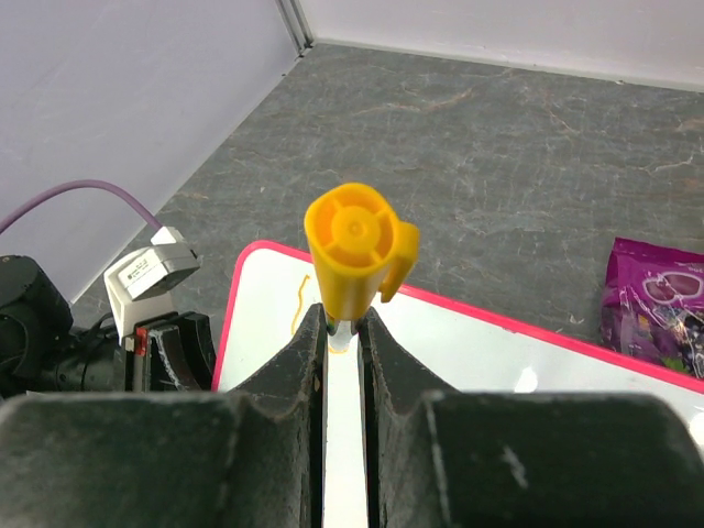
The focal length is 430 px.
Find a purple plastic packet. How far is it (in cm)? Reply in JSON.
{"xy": [653, 288], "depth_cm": 32.7}
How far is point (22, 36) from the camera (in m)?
0.53
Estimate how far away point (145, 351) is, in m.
0.30
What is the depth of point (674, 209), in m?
0.43
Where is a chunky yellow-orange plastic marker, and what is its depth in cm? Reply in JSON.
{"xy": [363, 248], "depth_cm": 6.3}
